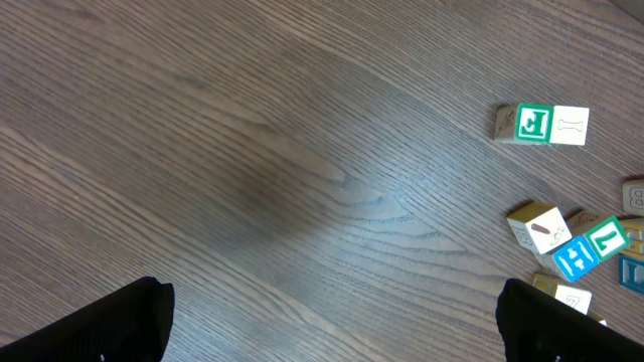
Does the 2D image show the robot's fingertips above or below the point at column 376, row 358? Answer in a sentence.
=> The robot's fingertips appear above the point at column 376, row 358 in the 2D image.
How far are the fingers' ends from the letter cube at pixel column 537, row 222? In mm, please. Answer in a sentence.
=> The gap between the jaw tips and the letter cube at pixel column 537, row 222 is about 250 mm.
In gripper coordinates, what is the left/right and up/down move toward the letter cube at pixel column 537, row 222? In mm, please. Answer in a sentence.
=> To line the gripper up with the letter cube at pixel column 537, row 222 in its own frame, it should move 179 mm to the right and 77 mm down.
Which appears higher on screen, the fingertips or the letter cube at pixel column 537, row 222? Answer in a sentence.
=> In the photo, the letter cube at pixel column 537, row 222 appears higher than the fingertips.
